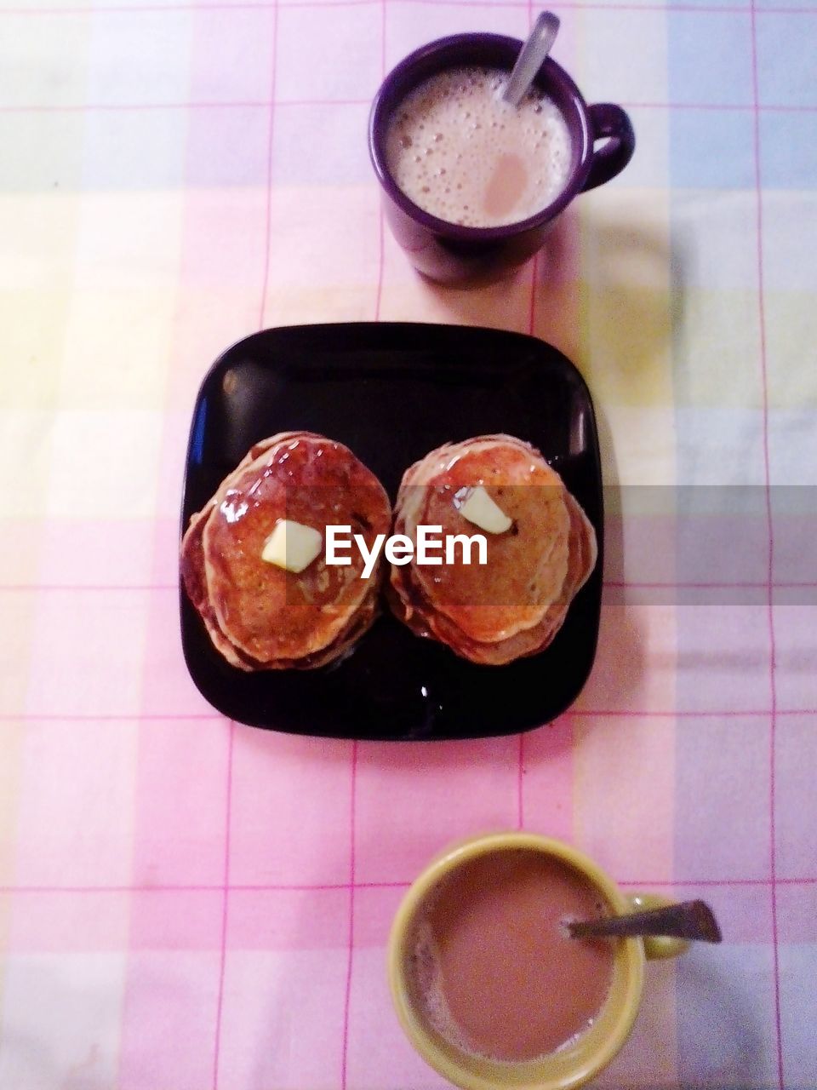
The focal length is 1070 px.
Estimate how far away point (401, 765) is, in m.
0.444
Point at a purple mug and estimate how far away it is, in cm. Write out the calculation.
Location: (506, 238)
Opposite edges: (402, 245), (574, 84)
Apparent size = √((574 − 402)² + (245 − 84)²) = 236 px
Real size ≈ 8.8 cm
Distance = focal length × real size / apparent size = 1070 × 8.8 / 236 = 39.9 cm
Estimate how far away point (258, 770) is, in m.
0.445
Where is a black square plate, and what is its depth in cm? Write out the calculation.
Location: (387, 437)
Opposite edges: (384, 323), (413, 738)
Apparent size = √((413 − 384)² + (738 − 323)²) = 416 px
Real size ≈ 17.2 cm
Distance = focal length × real size / apparent size = 1070 × 17.2 / 416 = 44.2 cm
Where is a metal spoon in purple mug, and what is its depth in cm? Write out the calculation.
Location: (532, 58)
Opposite edges: (509, 105), (552, 14)
Apparent size = √((552 − 509)² + (105 − 14)²) = 101 px
Real size ≈ 3.7 cm
Distance = focal length × real size / apparent size = 1070 × 3.7 / 101 = 39.2 cm
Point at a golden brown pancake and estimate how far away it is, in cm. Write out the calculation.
Location: (275, 593)
Opposite edges: (255, 668), (316, 436)
Apparent size = √((316 − 255)² + (668 − 436)²) = 240 px
Real size ≈ 9.1 cm
Distance = focal length × real size / apparent size = 1070 × 9.1 / 240 = 40.6 cm
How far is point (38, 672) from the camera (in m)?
0.452
